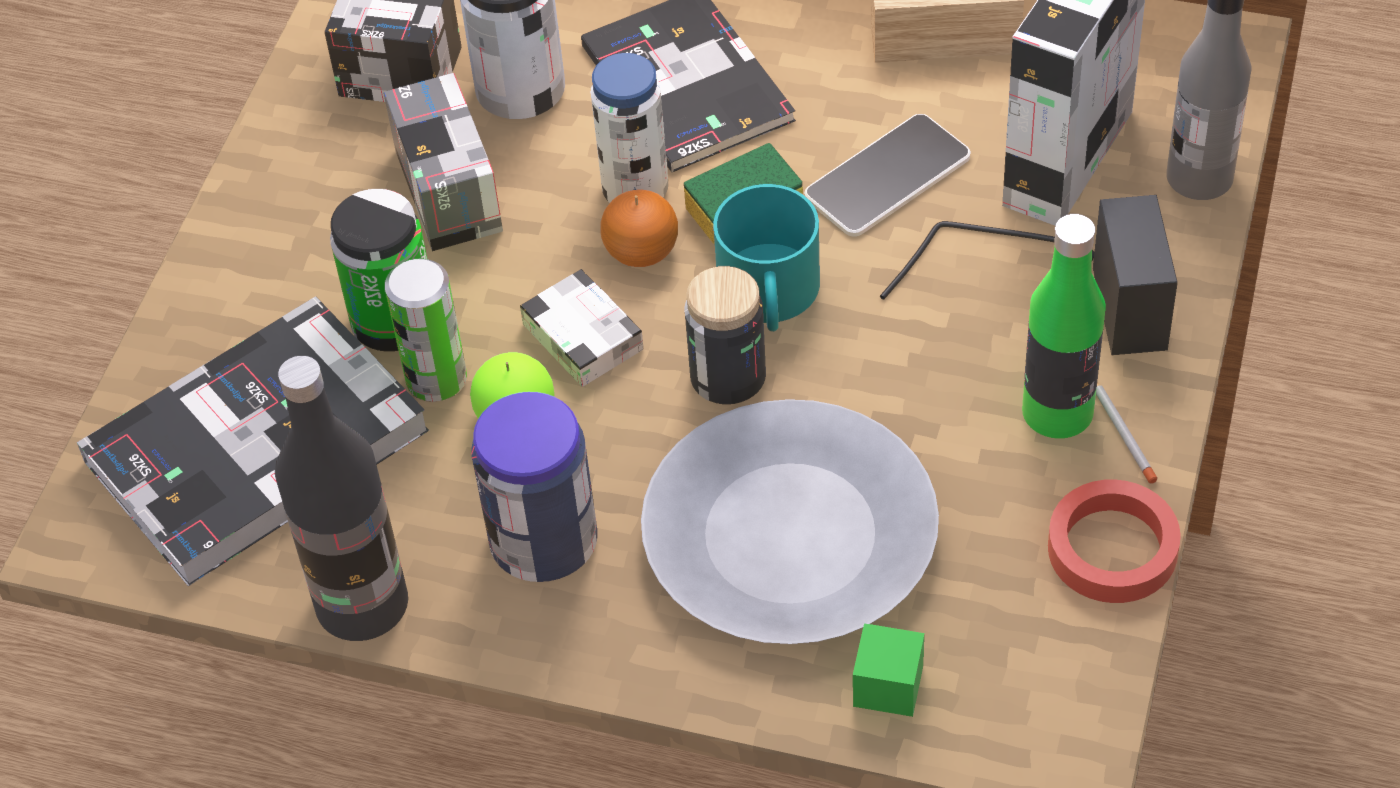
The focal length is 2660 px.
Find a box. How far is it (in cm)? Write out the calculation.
Position in the image: (581, 327)
Endpoints: (552, 355), (610, 299)
Size in pixels = √((610 − 552)² + (355 − 299)²) = 81 px
Actual size ≈ 7.2 cm
Depth = focal length × actual size ÷ size in pixels = 2660 × 7.2 ÷ 81 = 236.4 cm
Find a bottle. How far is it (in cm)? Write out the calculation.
Position in the image: (337, 513)
Endpoints: (285, 509), (381, 485)
Size in pixels = √((381 − 285)² + (509 − 485)²) = 99 px
Actual size ≈ 7.4 cm
Depth = focal length × actual size ÷ size in pixels = 2660 × 7.4 ÷ 99 = 198.8 cm
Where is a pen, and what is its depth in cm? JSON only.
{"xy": [1125, 434], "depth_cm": 220.7}
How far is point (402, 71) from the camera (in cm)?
245.5
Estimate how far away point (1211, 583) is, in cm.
318.7
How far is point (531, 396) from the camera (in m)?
2.084
